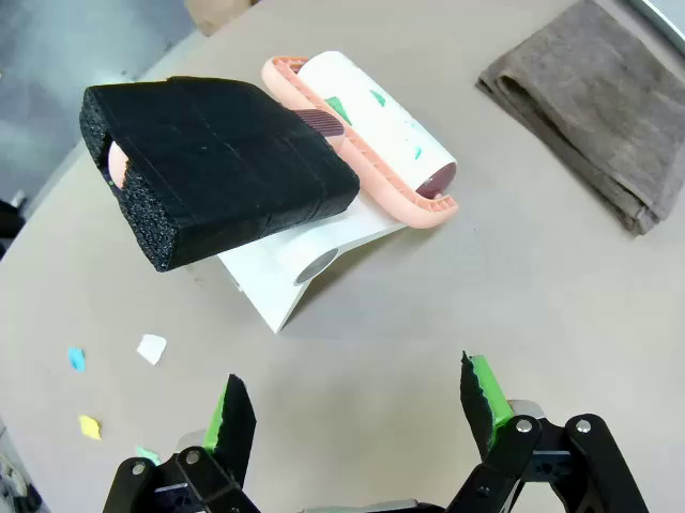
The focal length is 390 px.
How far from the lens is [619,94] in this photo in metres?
0.225

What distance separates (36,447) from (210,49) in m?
0.410

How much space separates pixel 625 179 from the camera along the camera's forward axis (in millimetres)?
216

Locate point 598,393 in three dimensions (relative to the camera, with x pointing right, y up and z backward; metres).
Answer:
(0.169, -0.080, -0.217)

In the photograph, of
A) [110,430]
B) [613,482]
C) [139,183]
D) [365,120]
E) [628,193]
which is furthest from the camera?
[110,430]

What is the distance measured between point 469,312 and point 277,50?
247 mm

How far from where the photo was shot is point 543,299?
0.229 meters

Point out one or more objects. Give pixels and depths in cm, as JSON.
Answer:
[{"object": "lint roller", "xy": [368, 124], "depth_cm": 18.8}, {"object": "table", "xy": [503, 278], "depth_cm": 23.3}]

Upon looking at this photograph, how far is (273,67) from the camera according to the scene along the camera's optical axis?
189 mm

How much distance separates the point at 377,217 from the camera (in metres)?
0.181

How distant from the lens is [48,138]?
95.5 centimetres

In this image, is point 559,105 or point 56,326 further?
point 56,326

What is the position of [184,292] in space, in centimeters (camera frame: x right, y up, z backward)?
(-11.7, -1.1, -25.8)

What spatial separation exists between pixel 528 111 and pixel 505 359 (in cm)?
17.1

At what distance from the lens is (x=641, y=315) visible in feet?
0.716

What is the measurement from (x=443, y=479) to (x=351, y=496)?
6.2 cm

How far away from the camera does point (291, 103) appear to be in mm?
190

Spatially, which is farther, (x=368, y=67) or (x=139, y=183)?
(x=368, y=67)
